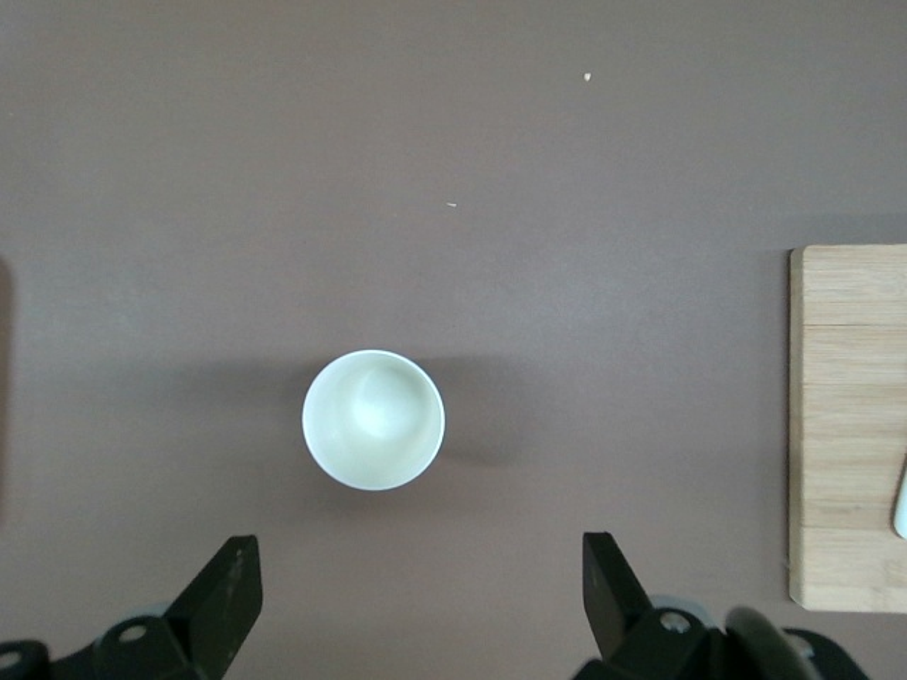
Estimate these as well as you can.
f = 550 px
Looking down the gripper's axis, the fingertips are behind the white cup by 21 centimetres.
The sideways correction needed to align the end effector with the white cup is 4 centimetres left.
